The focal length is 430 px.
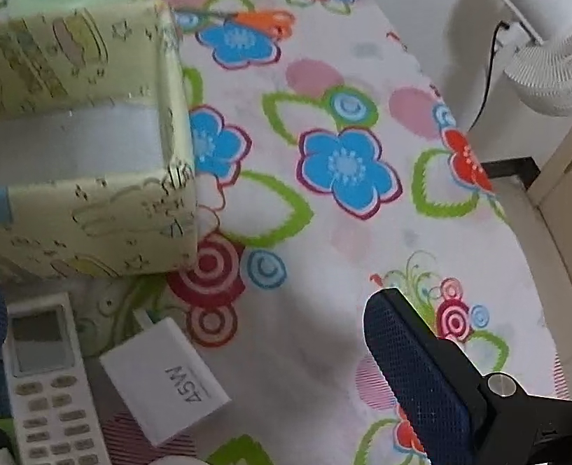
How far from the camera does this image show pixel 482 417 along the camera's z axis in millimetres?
73

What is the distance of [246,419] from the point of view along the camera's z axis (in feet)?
0.731

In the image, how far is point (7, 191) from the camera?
15.8cm

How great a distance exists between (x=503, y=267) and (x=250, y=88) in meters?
0.251

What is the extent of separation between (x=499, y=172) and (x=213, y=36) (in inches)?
48.20

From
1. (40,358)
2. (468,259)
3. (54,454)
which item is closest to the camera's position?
(54,454)

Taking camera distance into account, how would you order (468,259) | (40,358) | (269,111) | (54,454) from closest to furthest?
(54,454) → (40,358) → (468,259) → (269,111)

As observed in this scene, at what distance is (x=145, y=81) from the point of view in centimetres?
29.1

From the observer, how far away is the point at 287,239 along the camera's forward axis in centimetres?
28.2

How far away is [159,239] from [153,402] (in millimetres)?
85

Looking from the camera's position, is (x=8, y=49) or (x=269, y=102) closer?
(x=8, y=49)

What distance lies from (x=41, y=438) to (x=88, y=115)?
0.238 meters

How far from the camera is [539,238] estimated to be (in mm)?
1243

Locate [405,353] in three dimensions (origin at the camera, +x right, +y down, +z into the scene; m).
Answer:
(0.029, 0.029, 0.098)

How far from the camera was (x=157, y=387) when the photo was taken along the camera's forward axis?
0.200 meters

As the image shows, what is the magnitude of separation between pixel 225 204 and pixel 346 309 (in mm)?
107

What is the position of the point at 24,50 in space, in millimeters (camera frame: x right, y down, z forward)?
(-178, -125, 238)

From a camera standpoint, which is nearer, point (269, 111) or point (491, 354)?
point (491, 354)

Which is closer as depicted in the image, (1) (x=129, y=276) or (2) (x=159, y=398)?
(2) (x=159, y=398)

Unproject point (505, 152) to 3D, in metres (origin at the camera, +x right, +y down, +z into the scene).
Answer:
(0.707, -0.219, 1.227)

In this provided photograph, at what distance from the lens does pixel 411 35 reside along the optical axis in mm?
731

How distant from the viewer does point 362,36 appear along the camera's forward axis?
41.3 cm

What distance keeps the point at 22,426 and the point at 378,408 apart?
0.192 metres
